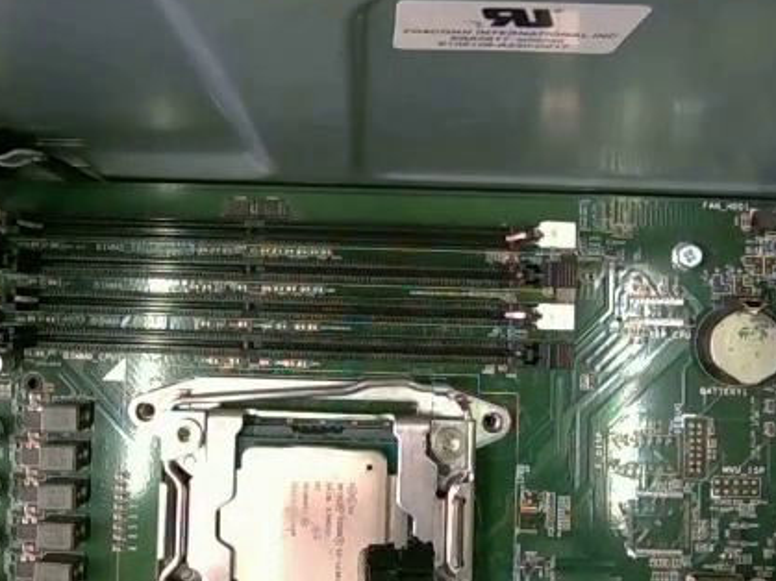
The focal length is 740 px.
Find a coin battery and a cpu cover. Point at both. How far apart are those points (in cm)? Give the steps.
Coin battery: at (739, 345), depth: about 19.2 cm
Cpu cover: at (189, 482), depth: about 19.3 cm
Offset in the image plane: about 14.9 cm
Depth offset = 19.3 - 19.2 = 0.1 cm
Distance = sqrt(offset in the image plane^2 + depth offset^2) = sqrt(14.9^2 + 0.1^2) = 14.9 cm
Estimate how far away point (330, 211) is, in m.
0.201
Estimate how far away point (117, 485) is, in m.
0.199
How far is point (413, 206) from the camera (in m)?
0.200
